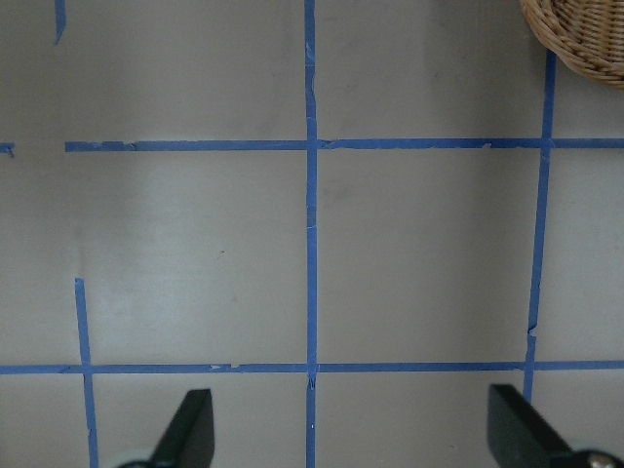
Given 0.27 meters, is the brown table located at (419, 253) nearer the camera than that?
No
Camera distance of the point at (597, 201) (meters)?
~0.465 meters
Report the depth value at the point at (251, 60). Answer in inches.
~17.4 inches
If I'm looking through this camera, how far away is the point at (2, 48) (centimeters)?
~43.9 centimeters
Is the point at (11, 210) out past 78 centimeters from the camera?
No
